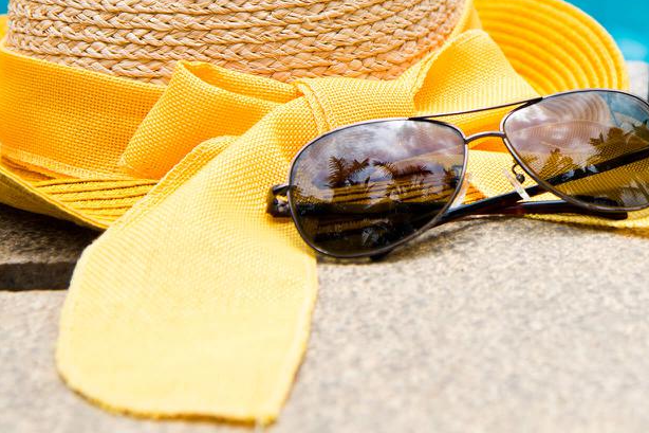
What is the longest dimension of the sunglasses lens @ (375,184)?
Answer: Looks like 6.1 cm.
